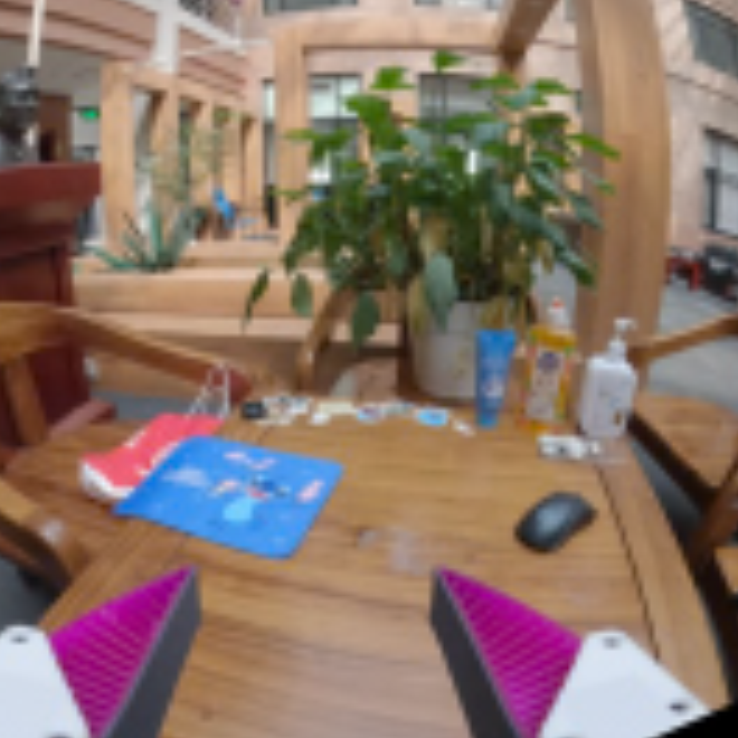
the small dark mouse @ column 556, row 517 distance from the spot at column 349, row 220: 111.1 centimetres
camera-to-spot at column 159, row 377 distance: 229.0 centimetres
